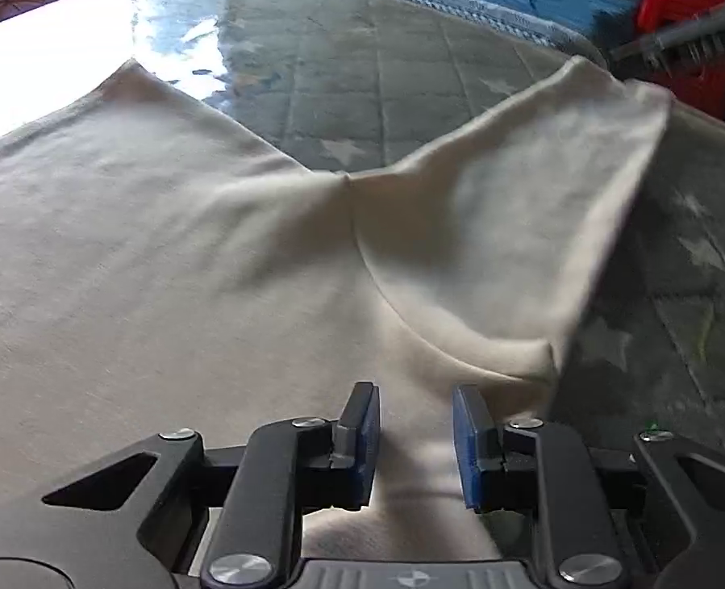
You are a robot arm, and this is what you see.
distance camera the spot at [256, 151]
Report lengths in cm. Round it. Around 27 cm.
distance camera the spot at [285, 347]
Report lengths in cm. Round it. Around 19 cm.
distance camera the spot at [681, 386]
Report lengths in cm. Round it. Around 19 cm.
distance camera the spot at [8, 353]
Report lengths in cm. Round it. Around 19 cm.
